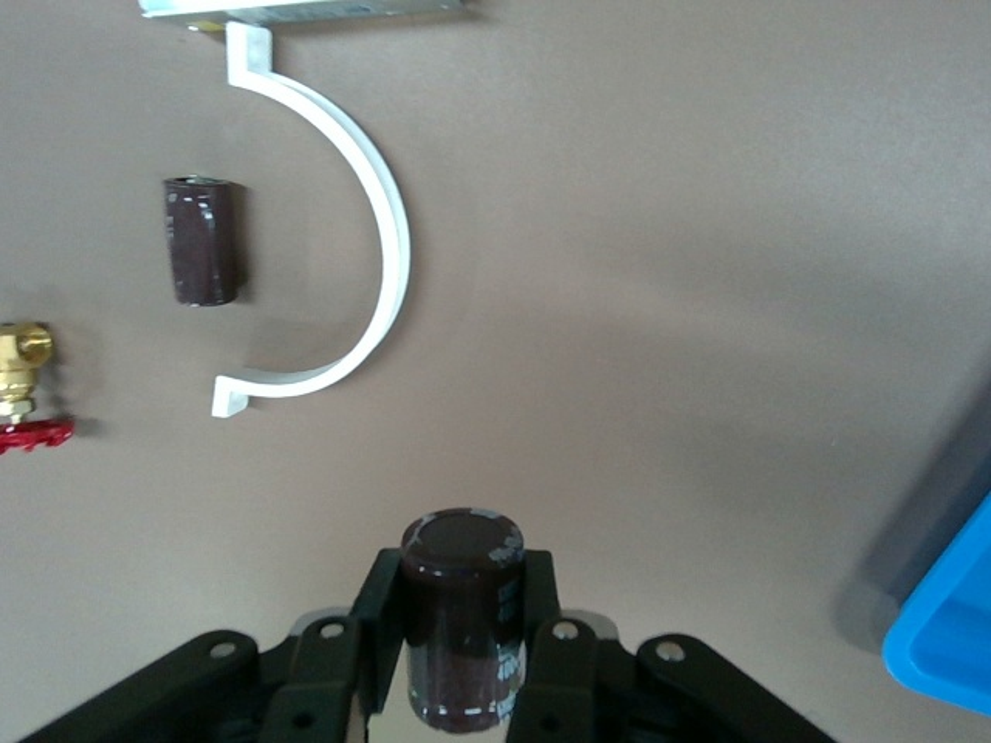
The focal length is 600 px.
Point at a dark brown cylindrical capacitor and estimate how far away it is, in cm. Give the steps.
Location: (197, 202)
Edges: (197, 177), (204, 306)
Apparent span = √((204 − 197)² + (306 − 177)²) = 129 px
Actual span ≈ 6.3 cm
Distance = focal length × actual span ÷ apparent span = 600 × 6.3 ÷ 129 = 29.3 cm
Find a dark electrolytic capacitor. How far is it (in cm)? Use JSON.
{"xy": [462, 553], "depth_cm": 13.9}
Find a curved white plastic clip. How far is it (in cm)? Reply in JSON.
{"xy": [250, 42], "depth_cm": 26.3}
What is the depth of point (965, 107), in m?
0.258
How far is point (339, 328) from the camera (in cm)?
33.1
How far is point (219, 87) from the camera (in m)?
0.291
